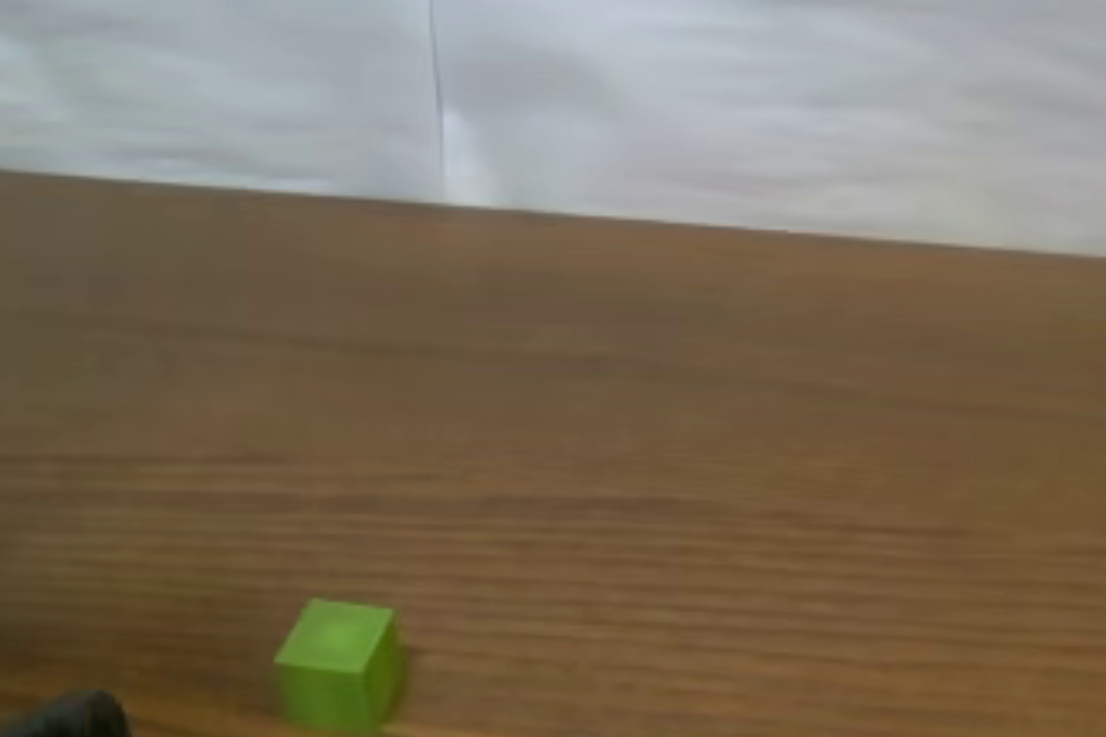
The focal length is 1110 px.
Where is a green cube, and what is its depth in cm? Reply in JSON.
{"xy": [336, 657], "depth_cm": 30.6}
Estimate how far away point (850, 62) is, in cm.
58.4
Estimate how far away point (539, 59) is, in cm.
60.8
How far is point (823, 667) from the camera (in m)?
0.344
